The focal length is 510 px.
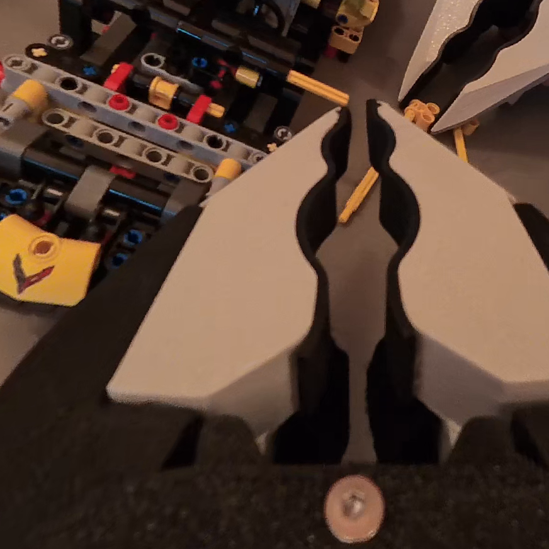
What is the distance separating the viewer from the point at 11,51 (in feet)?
0.645

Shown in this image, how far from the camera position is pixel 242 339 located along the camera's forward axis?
0.076m

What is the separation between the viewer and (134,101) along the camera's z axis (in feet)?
0.549

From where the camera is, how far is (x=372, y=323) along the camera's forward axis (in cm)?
18.7

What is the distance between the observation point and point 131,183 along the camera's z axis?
0.155 meters

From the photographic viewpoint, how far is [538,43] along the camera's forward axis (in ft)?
0.663

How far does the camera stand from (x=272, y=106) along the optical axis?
0.656ft
